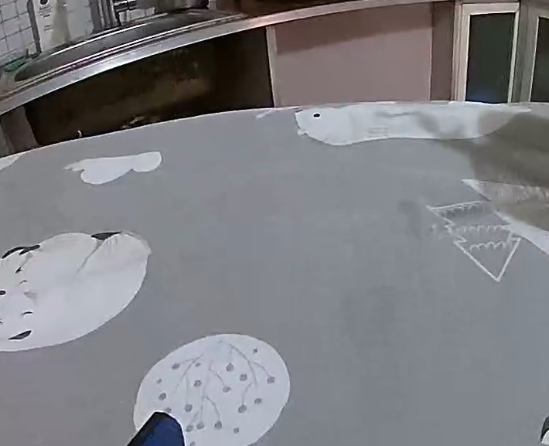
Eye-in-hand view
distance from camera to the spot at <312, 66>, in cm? 108.8 centimeters.
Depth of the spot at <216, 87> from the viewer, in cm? 106.2 centimeters.
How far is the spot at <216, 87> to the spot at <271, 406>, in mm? 982 millimeters.
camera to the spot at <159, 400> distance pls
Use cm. 17.1 centimeters.
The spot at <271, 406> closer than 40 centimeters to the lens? Yes.
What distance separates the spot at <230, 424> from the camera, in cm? 15.9 centimeters.
